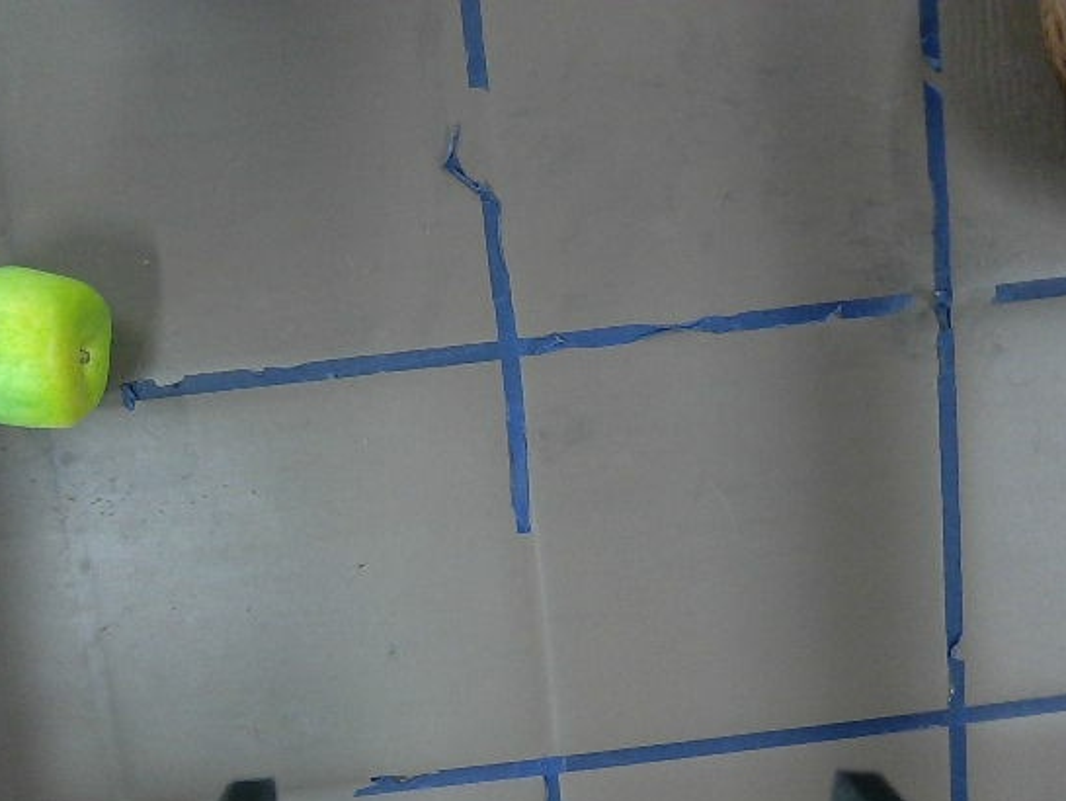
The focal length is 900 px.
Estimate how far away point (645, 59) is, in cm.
46.6
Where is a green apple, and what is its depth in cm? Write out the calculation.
Location: (20, 337)
Edges: (9, 422), (31, 269)
Size in the image = √((31 - 9)² + (422 - 269)²) = 155 px
True size ≈ 7.2 cm
Distance = focal length × true size / size in the image = 900 × 7.2 / 155 = 41.8 cm
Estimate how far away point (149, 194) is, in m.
0.47
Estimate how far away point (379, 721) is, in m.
0.51
